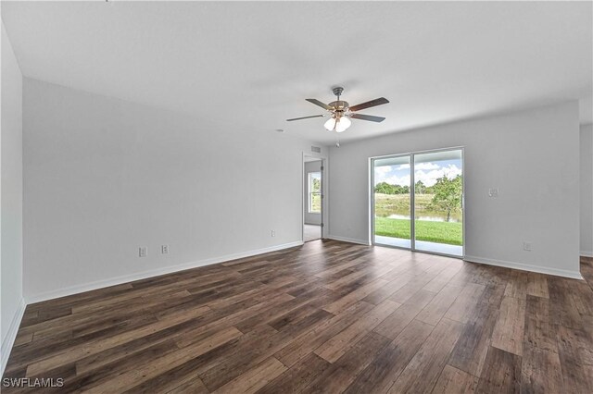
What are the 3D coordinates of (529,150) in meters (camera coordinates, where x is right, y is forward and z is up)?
(3.85, 3.88, 0.77)

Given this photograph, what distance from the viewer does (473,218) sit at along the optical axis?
4414 mm

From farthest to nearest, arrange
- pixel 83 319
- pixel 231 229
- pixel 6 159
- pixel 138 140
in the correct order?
pixel 231 229 → pixel 138 140 → pixel 83 319 → pixel 6 159

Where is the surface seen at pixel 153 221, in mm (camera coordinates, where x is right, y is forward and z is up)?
(-2212, 3629, -379)

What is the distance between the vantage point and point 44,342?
1.99 metres

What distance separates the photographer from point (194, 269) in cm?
394

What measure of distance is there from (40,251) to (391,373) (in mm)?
3934

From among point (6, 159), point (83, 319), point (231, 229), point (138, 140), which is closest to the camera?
point (6, 159)

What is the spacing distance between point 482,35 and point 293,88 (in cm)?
192

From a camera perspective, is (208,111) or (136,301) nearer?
(136,301)

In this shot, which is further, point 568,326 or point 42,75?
point 42,75

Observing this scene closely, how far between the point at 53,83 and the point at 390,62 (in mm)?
3991

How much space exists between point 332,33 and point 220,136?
2989 millimetres

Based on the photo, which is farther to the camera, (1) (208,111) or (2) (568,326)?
(1) (208,111)

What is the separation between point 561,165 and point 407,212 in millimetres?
2463

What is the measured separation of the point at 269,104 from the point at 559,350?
4027mm

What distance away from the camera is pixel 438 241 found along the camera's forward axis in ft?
17.3

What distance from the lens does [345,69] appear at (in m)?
2.57

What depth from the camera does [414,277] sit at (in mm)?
3551

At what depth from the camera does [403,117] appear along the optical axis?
420cm

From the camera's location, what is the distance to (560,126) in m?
3.62

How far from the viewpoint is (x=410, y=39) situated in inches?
81.3

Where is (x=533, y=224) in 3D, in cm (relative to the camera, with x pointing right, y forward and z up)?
(387, 384, -45)
